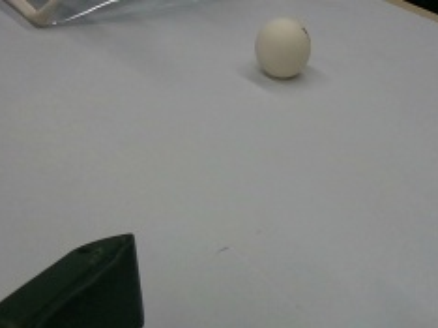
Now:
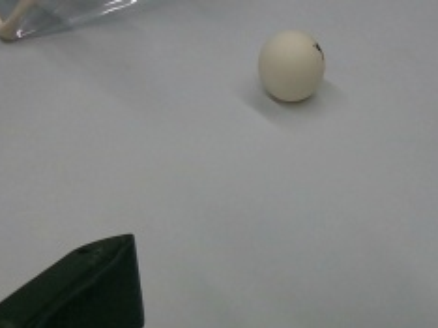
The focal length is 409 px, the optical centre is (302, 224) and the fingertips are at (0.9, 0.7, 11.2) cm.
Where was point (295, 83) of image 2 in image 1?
[286, 61]
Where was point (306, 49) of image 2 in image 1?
[295, 32]
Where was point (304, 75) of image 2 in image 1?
[293, 54]
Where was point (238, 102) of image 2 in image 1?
[238, 77]
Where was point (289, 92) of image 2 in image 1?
[281, 69]
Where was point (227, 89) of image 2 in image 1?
[228, 67]
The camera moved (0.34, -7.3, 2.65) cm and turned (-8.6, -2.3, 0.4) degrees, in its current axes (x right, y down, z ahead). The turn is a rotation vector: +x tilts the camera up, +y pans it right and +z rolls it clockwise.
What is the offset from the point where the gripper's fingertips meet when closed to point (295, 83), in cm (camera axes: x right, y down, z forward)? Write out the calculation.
Match in image 1: (286, 61)
Lens distortion: small
Corrected for the turn = (286, 61) rotated by (8.6, 2.3, -0.4) degrees = (300, -15)
Disparity in y = -15 − 83 = -98 px
Pixels from centre = -15 − 224 = -239 px
Depth = (focal length × move down − pixels from centre × move ahead) / disparity = (409 × (-7.3) − (-239) × 2.65) / (-98) = (-2985.7 − (-633.35)) / (-98) = -2352.35 / (-98) = 24.0 cm
Right of the camera = (x − centre x) × depth / focal length = (295 − 302) × 24.0 / 409 = -0.4 cm
Down from the camera = (y − centre y) × depth / focal length = (83 − 224) × 24.0 / 409 = -8.3 cm
From the fingertips = (right, down, depth) − fingertips = (-0.4, -8.3, 24.0) − (0.9, 0.7, 11.2) = (-1.3, -9.0, 12.8) cm
Between the fingers? no
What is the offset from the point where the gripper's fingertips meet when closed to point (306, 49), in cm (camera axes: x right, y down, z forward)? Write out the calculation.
Match in image 1: (295, 32)
Lens distortion: small
Corrected for the turn = (295, 32) rotated by (8.6, 2.3, -0.4) degrees = (310, -49)
Disparity in y = -49 − 49 = -98 px
Pixels from centre = -49 − 224 = -273 px
Depth = (focal length × move down − pixels from centre × move ahead) / disparity = (409 × (-7.3) − (-273) × 2.65) / (-98) = (-2985.7 − (-723.45)) / (-98) = -2262.25 / (-98) = 23.1 cm
Right of the camera = (x − centre x) × depth / focal length = (306 − 302) × 23.1 / 409 = 0.2 cm
Down from the camera = (y − centre y) × depth / focal length = (49 − 224) × 23.1 / 409 = -9.9 cm
From the fingertips = (right, down, depth) − fingertips = (0.2, -9.9, 23.1) − (0.9, 0.7, 11.2) = (-0.7, -10.6, 11.9) cm
Between the fingers? no
